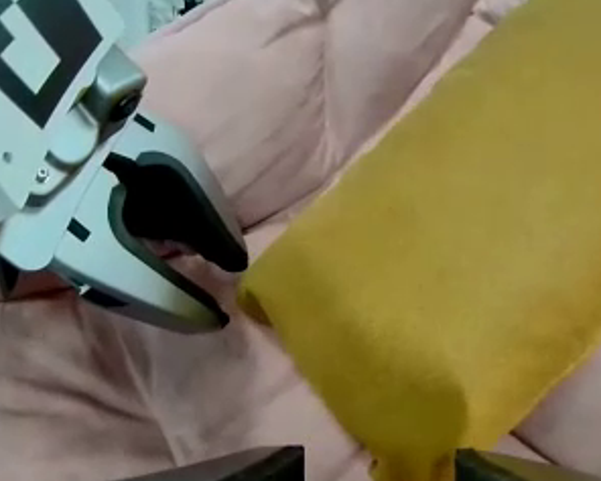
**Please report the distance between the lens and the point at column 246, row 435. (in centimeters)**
16.9

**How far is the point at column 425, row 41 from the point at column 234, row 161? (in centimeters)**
21.7

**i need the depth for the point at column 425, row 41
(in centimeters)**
27.3

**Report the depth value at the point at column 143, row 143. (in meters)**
0.158

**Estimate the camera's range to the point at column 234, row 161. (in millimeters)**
257

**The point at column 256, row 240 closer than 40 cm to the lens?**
yes

